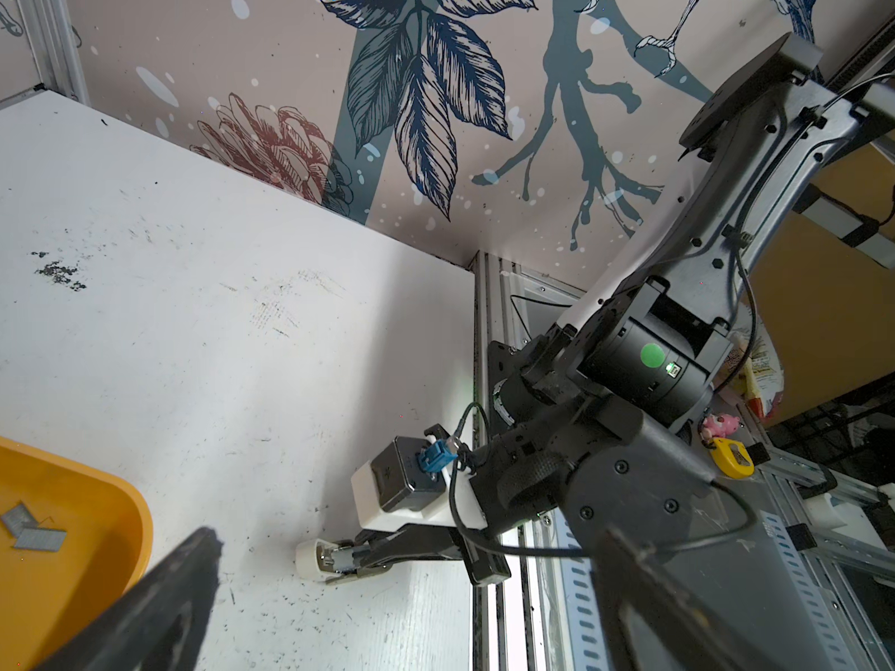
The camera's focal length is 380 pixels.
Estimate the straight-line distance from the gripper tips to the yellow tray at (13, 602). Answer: 12.8in
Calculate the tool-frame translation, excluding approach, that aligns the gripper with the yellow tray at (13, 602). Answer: left 10.1in and down 7.0in
